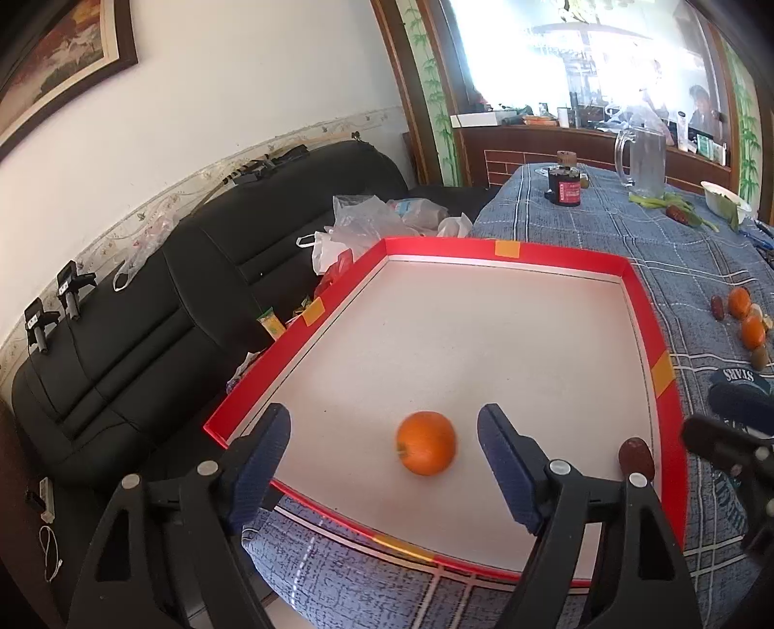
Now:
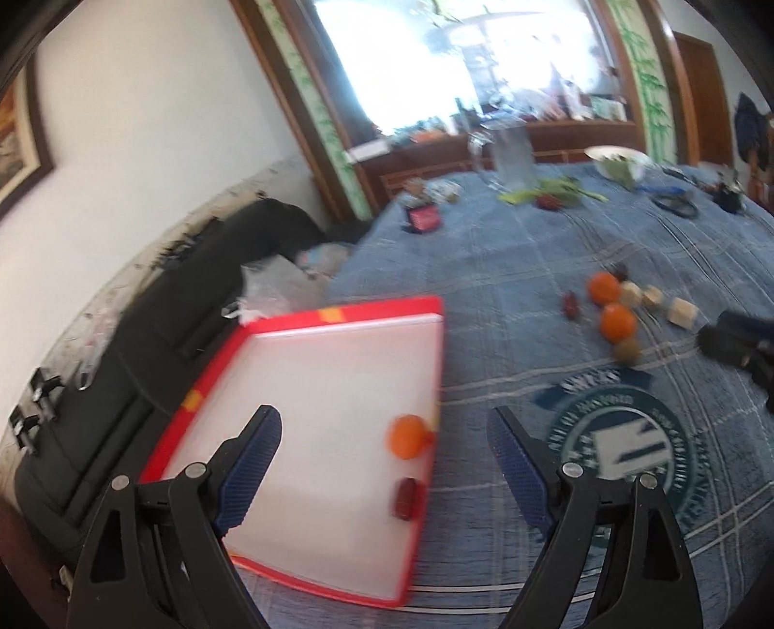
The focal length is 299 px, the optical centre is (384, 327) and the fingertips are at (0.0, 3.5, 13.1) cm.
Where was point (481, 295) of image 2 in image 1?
[643, 274]
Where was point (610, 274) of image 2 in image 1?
[745, 292]
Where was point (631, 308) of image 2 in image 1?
[761, 325]
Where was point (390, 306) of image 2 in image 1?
[572, 255]
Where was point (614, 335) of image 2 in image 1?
[752, 342]
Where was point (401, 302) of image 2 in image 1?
[585, 254]
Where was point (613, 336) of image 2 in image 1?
[750, 342]
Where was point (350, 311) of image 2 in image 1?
[527, 251]
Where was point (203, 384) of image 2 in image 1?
[330, 291]
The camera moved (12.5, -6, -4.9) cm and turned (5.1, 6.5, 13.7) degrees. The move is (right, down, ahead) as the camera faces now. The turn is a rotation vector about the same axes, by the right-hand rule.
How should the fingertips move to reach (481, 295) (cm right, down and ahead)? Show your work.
Same point in image 1: (643, 274)
Lens distortion: too large to triangulate
Depth ≈ 30.5 cm
Right of the camera ≈ 10.4 cm
Down from the camera ≈ -3.5 cm
From the fingertips = (right, down, depth) - fingertips = (10.4, -3.5, 30.5) - (0.0, 3.5, 13.1) = (10.4, -7.0, 17.4) cm
Would the fingertips close on that exact spot? no
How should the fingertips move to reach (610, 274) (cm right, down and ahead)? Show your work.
Same point in image 1: (745, 292)
Lens distortion: too large to triangulate
Depth ≈ 21.5 cm
Right of the camera ≈ 20.9 cm
Down from the camera ≈ -4.9 cm
From the fingertips = (right, down, depth) - fingertips = (20.9, -4.9, 21.5) - (0.0, 3.5, 13.1) = (20.9, -8.4, 8.4) cm
Would the fingertips close on that exact spot? no
